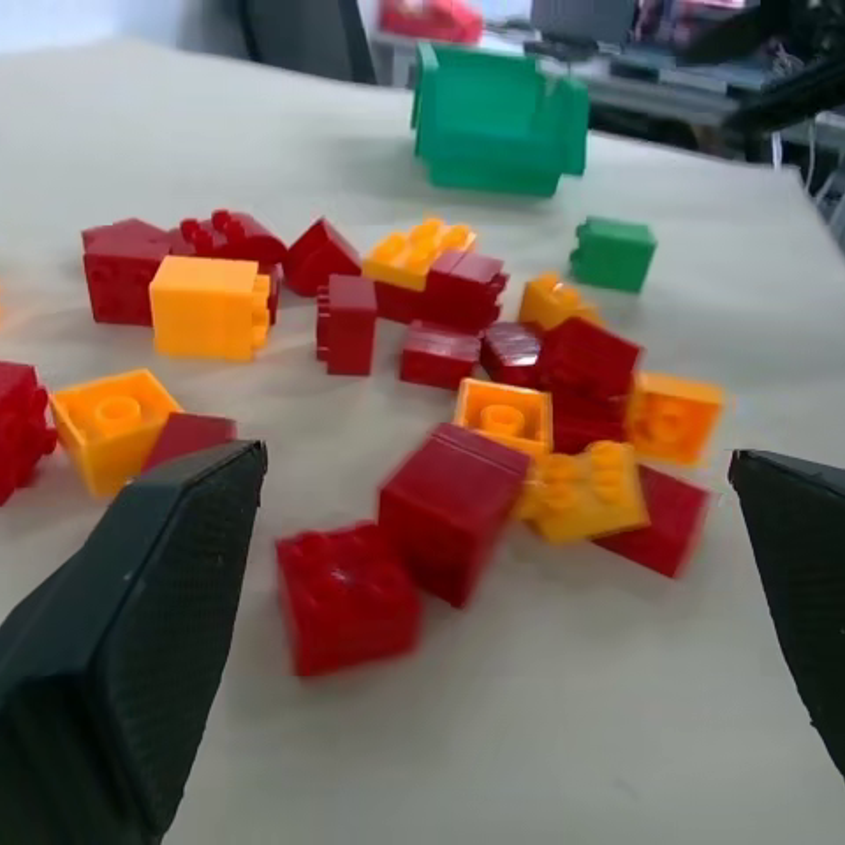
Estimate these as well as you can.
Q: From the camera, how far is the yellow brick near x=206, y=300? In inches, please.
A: 10.4
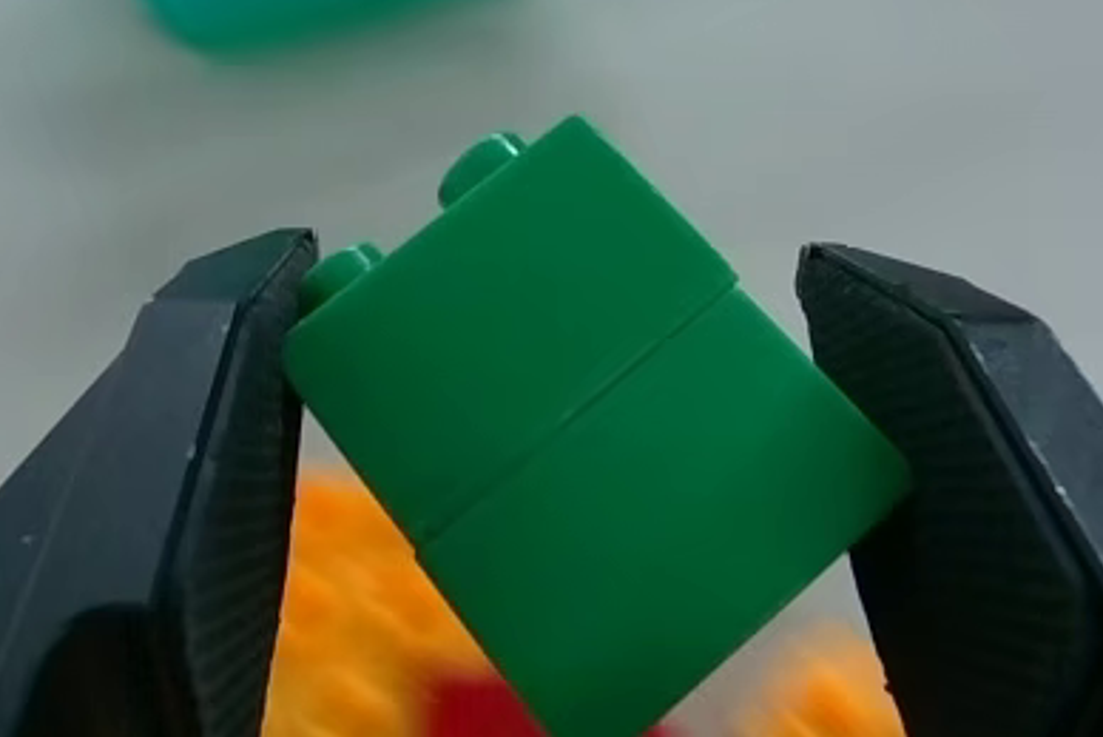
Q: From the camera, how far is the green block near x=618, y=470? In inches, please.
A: 3.2
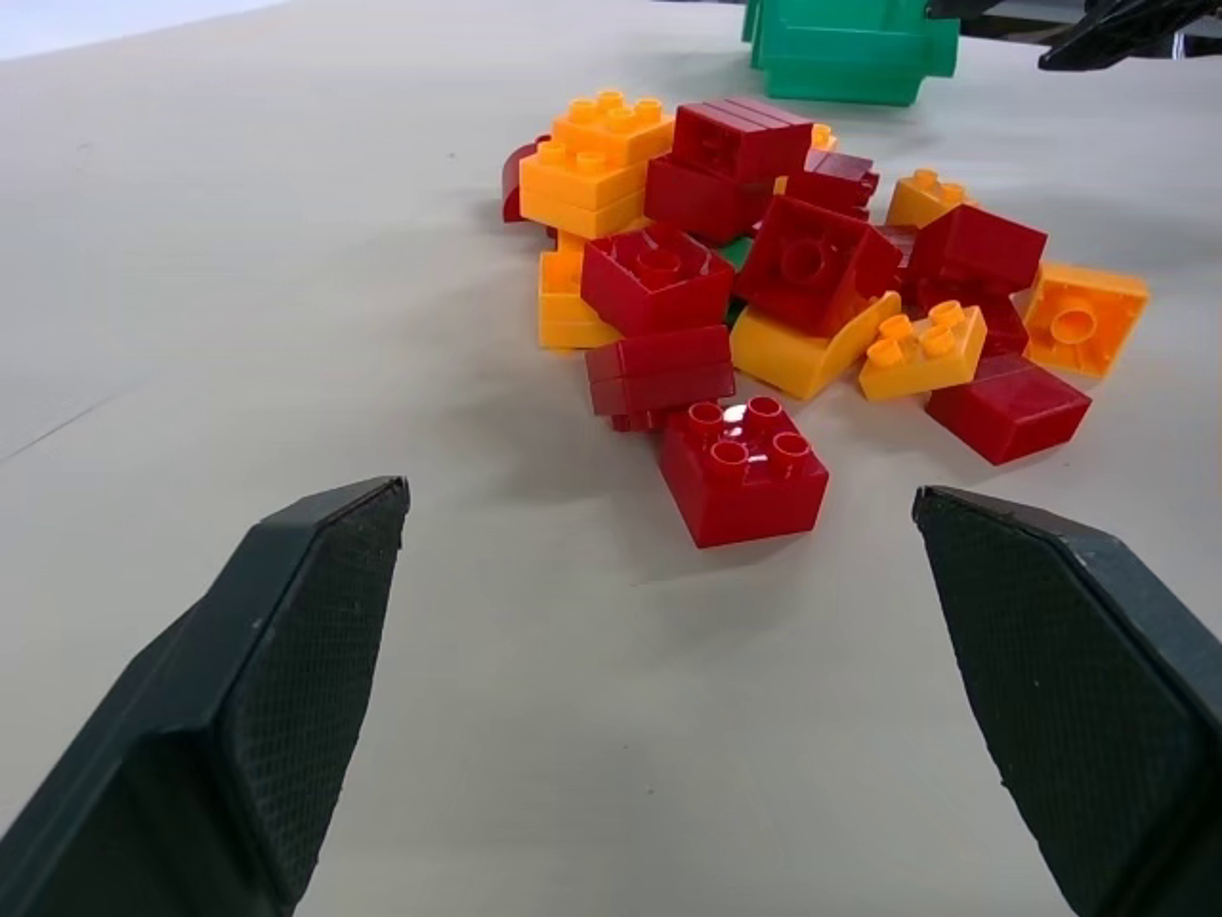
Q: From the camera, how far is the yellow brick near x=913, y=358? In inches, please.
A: 8.7
